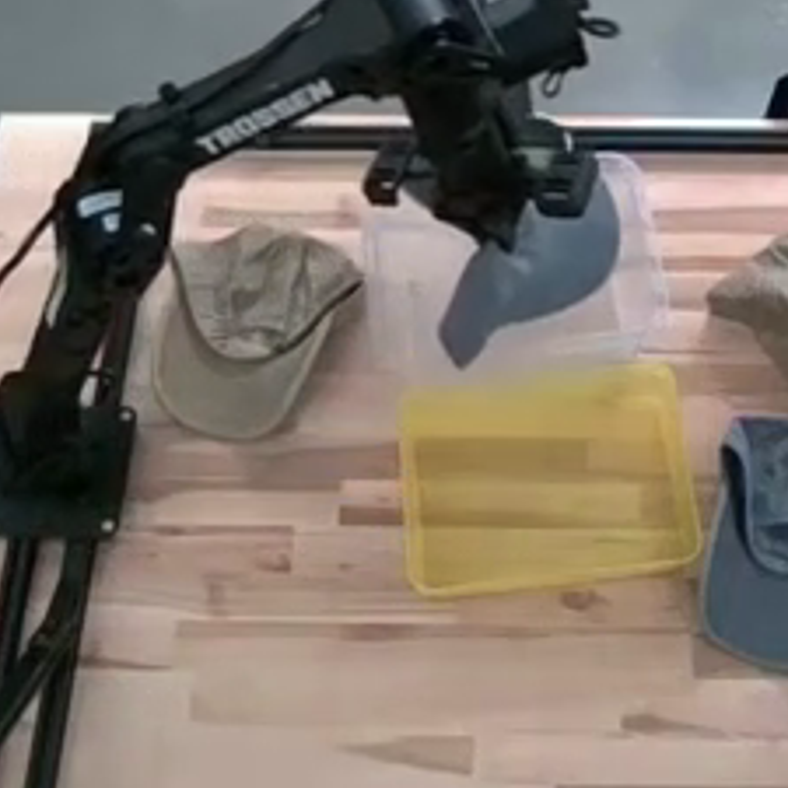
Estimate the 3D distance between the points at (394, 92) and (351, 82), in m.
0.029
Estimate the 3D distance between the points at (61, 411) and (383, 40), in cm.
43.5
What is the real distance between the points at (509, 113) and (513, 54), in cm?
8.8
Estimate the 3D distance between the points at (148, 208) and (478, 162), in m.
0.230
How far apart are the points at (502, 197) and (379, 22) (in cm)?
19.7
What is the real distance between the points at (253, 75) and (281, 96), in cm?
2.5
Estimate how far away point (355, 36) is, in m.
0.689
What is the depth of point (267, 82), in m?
0.694
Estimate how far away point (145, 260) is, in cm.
73.6
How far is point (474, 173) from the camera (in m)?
0.812
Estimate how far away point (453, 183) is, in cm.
82.1
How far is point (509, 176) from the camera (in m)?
0.832
